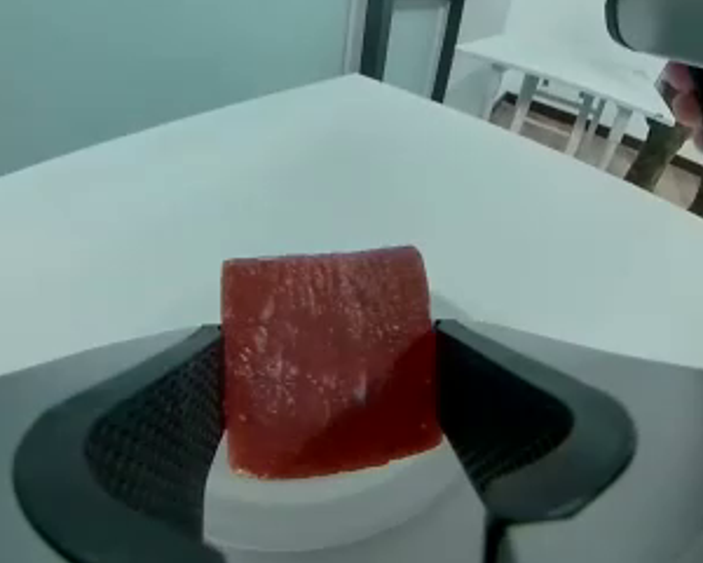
- Need depth of the spot at 237,212 from the camera. (Unit: centimeters) Tell me briefly.
- 25.8 centimetres or so.
- Need depth of the meat at 324,357 from the camera. (Unit: centimeters) Tell me briefly.
- 9.1 centimetres or so.
- Need depth of the spot at 610,85 from the camera. (Unit: centimeters) Tell me briefly.
- 74.1 centimetres or so.
- Need depth of the spot at 460,102 from the camera. (Unit: centimeters) Tell me briefly.
- 191.5 centimetres or so.
- Need depth of the spot at 383,216 from the camera. (Unit: centimeters) Tell me briefly.
- 27.6 centimetres or so.
